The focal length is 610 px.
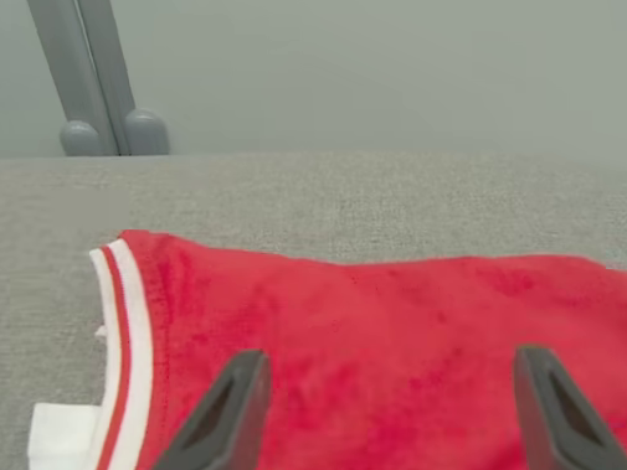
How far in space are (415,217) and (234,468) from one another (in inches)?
8.28

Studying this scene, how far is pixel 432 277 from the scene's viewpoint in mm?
202

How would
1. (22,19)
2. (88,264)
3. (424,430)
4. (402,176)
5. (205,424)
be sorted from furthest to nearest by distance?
(22,19), (402,176), (88,264), (424,430), (205,424)

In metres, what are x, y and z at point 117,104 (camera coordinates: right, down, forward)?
(-0.197, -0.130, 0.662)

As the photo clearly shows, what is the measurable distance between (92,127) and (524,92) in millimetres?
450

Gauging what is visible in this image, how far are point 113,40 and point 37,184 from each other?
0.367 meters

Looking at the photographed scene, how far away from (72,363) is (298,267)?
0.083 metres

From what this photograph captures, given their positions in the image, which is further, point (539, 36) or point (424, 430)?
point (539, 36)

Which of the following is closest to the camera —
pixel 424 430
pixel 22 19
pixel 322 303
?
pixel 424 430

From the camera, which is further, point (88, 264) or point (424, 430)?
point (88, 264)

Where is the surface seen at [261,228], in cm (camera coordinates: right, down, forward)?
(-2.2, -0.2, 27.0)

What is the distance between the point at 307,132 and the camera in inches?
27.15

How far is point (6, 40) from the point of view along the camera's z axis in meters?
0.613

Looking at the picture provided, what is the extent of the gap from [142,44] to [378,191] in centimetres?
42.0

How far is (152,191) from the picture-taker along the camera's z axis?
294 millimetres

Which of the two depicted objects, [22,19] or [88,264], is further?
[22,19]

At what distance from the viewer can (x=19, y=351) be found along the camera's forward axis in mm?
213

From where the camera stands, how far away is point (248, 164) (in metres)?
0.313

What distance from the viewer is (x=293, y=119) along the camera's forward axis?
26.84 inches

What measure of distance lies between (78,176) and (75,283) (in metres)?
0.079

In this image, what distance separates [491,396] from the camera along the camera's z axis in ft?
0.538

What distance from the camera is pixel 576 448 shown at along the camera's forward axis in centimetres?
7.5

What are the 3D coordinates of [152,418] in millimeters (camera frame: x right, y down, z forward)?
(-48, 54, 180)
